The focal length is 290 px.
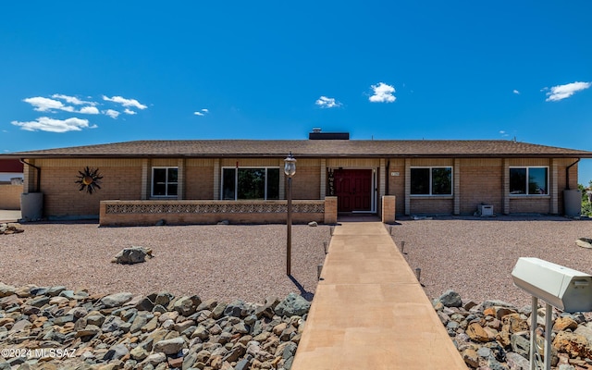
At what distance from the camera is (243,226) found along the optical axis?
35.7ft

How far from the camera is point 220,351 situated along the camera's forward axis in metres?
3.56

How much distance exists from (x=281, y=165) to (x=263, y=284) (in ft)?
28.6

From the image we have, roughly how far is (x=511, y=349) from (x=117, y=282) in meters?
6.43

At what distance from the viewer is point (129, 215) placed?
11.4 m

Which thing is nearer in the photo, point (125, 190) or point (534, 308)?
point (534, 308)

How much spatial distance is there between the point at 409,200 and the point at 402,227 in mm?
3260

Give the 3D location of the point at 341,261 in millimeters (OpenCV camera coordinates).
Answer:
(1009, 1681, 6348)

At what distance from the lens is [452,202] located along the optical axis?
1327cm

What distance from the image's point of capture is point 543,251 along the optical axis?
724 centimetres

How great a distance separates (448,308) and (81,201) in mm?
15464

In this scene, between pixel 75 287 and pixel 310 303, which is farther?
pixel 75 287

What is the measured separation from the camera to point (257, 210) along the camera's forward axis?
1154cm

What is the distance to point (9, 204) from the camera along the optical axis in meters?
19.8

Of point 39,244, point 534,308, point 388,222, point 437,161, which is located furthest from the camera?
point 437,161

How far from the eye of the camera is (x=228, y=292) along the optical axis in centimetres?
505

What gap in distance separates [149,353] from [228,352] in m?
1.02

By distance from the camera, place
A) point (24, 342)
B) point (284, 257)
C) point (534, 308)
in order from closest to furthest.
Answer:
point (534, 308) → point (24, 342) → point (284, 257)

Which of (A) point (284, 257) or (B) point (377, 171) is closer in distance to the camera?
(A) point (284, 257)

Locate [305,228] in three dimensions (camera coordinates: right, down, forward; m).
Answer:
(0.34, 1.54, 10.12)

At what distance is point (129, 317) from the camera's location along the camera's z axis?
4.38 m

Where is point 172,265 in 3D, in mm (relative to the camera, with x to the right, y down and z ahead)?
(-2778, 1800, 6480)

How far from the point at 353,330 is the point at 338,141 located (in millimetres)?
15468
